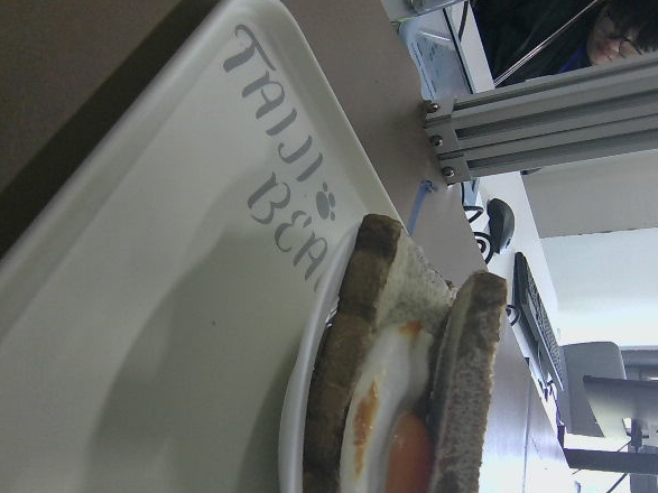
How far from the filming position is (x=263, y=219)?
0.744 feet

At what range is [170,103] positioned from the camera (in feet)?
0.603

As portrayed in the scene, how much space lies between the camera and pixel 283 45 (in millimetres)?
245

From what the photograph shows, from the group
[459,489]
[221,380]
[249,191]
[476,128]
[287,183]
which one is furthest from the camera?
[476,128]

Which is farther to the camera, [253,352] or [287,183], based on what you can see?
[287,183]

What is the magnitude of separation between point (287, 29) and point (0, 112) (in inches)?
5.50

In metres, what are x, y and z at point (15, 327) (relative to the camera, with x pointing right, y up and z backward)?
(-0.080, -0.021, -0.133)

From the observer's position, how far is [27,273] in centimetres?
13.3

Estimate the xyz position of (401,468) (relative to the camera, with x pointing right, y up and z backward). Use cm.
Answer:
(2.3, -7.1, -16.5)

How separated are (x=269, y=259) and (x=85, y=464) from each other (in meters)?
0.107

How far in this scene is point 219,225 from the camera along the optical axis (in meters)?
0.202

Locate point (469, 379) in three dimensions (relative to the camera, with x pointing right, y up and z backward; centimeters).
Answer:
(4.7, -4.5, -17.4)

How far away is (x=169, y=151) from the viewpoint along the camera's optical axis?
185mm

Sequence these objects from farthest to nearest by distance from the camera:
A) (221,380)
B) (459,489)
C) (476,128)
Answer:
(476,128) > (221,380) > (459,489)

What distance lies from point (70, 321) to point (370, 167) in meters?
0.191

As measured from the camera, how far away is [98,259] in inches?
6.13

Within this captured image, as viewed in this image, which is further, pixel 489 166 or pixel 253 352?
pixel 489 166

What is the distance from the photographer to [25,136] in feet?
0.460

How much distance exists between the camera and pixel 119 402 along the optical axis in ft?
0.513

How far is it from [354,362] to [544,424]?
66.1cm

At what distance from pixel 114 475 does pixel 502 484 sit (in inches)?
18.09

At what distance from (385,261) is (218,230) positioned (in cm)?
6.6
